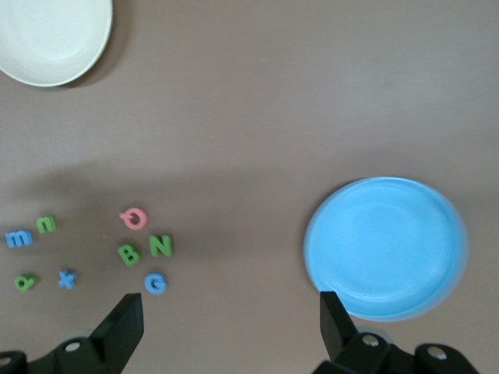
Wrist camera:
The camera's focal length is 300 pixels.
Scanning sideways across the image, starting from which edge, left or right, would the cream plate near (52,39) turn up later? right
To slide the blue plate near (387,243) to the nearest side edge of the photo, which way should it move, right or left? right
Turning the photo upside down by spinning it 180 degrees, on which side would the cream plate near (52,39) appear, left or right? right
